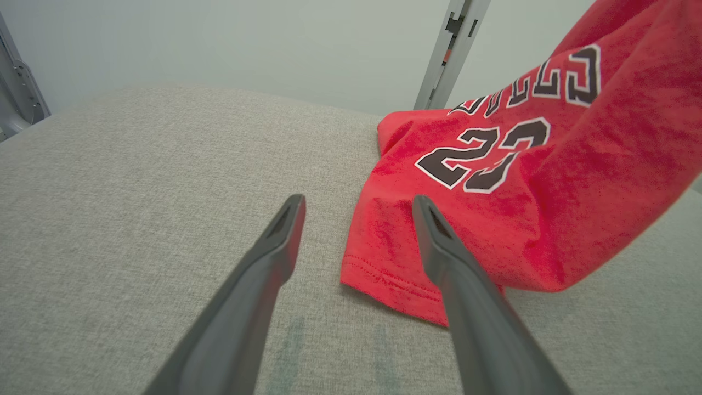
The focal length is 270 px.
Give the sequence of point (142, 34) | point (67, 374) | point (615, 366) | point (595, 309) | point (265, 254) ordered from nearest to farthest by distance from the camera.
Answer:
point (265, 254)
point (67, 374)
point (615, 366)
point (595, 309)
point (142, 34)

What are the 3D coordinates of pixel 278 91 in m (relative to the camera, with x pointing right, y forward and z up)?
(-0.179, 0.645, 0.235)

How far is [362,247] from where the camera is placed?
17.9 cm

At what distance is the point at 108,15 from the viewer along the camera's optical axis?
52.6 cm

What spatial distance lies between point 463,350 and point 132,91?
0.430 m

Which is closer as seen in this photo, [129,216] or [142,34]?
[129,216]

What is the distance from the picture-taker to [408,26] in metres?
0.567

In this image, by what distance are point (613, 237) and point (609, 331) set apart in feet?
0.382

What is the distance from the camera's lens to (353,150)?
293mm

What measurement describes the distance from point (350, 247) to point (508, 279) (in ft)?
0.313

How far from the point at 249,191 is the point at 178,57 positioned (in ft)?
1.871

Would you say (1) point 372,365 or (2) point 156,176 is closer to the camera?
(1) point 372,365

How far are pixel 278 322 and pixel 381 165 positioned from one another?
6.10 inches

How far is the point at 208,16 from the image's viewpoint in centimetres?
54.0

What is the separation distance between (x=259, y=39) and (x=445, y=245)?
25.26 inches

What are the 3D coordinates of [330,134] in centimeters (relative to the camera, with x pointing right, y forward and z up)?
(-2.6, 31.2, 6.3)

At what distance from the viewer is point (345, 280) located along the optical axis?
16.6 cm

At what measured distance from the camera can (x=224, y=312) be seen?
60mm

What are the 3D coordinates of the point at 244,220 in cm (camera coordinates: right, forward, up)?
(-7.9, 19.4, -2.3)

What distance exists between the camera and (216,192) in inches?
8.21

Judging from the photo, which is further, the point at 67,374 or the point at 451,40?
the point at 451,40

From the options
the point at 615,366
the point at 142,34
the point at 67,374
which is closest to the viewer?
the point at 67,374

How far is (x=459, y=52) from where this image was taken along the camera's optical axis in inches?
23.83
